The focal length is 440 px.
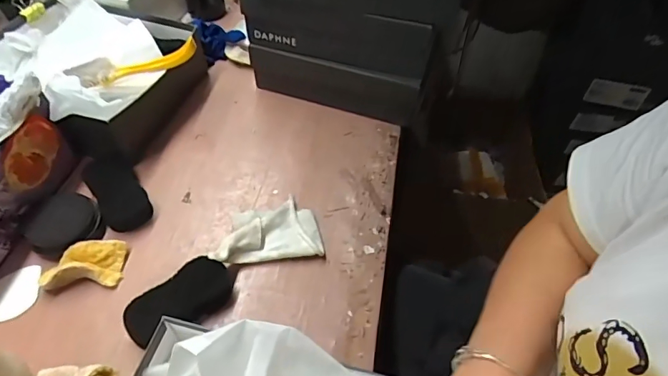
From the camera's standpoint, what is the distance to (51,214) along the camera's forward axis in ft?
1.906

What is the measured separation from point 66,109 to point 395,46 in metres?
0.497

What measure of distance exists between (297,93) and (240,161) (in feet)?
0.557

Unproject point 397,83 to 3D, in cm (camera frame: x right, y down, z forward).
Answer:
(9.8, -16.2, 68.6)

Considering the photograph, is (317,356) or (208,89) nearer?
(317,356)

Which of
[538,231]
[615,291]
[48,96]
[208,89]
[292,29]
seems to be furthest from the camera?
[208,89]

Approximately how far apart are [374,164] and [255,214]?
0.663 feet

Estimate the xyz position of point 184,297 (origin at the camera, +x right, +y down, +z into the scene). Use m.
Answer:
(-0.185, 0.135, 0.549)

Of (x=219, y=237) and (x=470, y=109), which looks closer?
(x=219, y=237)

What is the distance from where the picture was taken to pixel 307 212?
0.630 m

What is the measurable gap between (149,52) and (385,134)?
431 mm

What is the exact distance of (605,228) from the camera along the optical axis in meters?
0.311

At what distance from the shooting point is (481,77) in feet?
3.983

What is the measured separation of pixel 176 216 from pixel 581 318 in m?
0.526

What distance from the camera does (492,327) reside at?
347 mm

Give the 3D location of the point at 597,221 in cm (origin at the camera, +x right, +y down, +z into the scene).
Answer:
(18.8, 2.4, 31.8)

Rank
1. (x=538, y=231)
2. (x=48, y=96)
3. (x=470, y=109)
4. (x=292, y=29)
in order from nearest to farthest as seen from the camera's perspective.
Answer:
(x=538, y=231), (x=48, y=96), (x=292, y=29), (x=470, y=109)

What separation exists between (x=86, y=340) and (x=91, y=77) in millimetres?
371

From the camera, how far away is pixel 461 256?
3.947 ft

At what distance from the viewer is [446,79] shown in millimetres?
1143

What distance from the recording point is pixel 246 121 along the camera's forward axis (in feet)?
2.448

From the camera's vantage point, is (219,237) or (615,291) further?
(219,237)

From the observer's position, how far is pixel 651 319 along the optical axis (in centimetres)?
24.5
